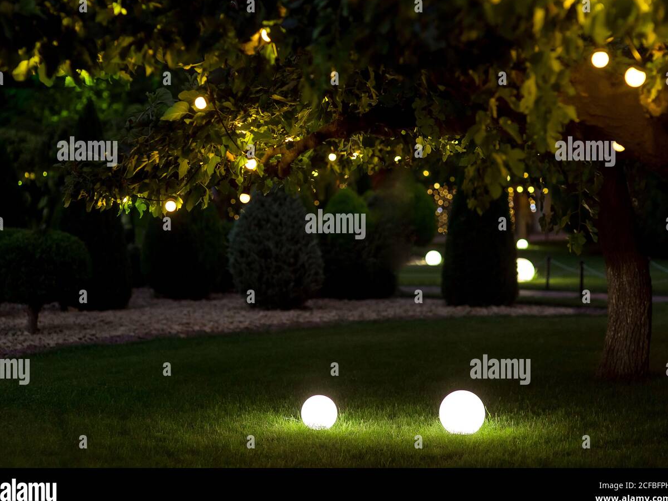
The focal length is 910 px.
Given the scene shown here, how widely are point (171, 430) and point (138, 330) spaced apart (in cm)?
763

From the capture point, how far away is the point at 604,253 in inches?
443

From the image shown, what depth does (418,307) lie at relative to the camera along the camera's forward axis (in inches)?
776

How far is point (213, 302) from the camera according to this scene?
67.5ft

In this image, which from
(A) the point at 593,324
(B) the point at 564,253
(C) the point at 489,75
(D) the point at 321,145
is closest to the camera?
(C) the point at 489,75

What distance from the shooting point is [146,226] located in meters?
22.1

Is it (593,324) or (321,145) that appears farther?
(593,324)

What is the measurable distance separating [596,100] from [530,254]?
39.1 m

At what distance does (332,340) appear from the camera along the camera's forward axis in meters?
15.2

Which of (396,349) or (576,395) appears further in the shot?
(396,349)

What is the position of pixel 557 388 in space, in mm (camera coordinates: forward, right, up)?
(10480, 2568, -1593)

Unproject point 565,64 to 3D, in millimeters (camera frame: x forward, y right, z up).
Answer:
(5521, 1404, 1128)

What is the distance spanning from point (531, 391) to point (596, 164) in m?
2.99

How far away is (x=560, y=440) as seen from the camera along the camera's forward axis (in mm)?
7997

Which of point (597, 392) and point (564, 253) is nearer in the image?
point (597, 392)

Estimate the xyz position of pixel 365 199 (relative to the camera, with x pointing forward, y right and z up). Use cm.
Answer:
(2455, 84, 138)

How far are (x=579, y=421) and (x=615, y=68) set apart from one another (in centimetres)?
414

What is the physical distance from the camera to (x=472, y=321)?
17.5 meters

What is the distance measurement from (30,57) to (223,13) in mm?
1110

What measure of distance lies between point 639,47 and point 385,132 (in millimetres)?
3055

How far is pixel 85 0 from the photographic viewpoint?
515cm

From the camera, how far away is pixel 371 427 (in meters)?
8.54
